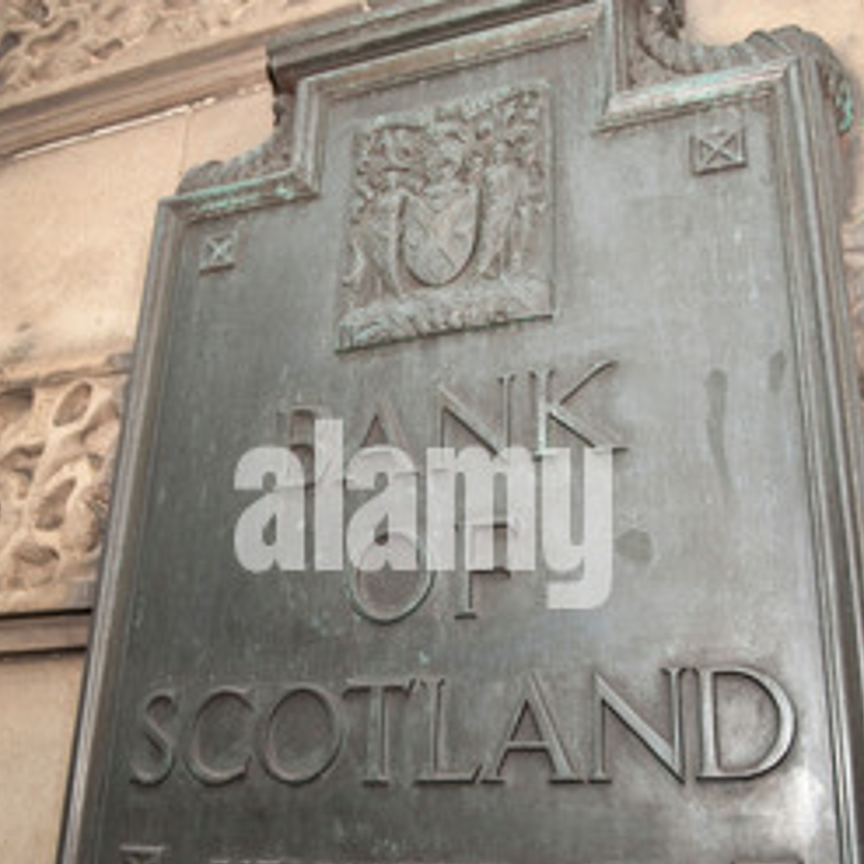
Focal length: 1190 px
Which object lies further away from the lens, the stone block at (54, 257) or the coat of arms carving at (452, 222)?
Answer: stone block
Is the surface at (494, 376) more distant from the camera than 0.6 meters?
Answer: yes
